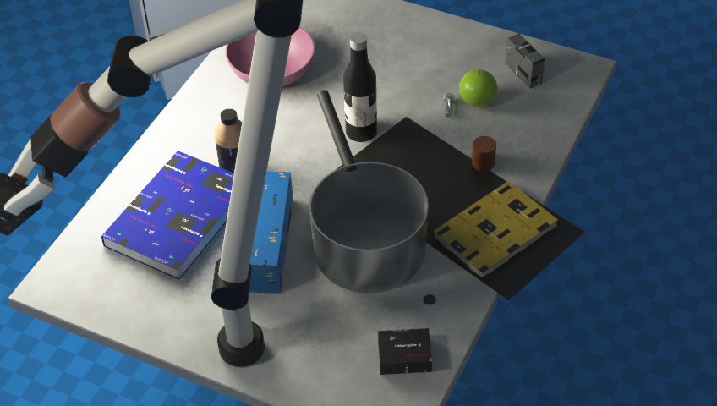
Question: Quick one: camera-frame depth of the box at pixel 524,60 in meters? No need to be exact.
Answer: 2.5 metres or so.

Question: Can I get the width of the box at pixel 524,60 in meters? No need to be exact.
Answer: 0.1 metres or so.

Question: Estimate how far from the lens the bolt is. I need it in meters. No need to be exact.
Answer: 2.5 metres from the camera.

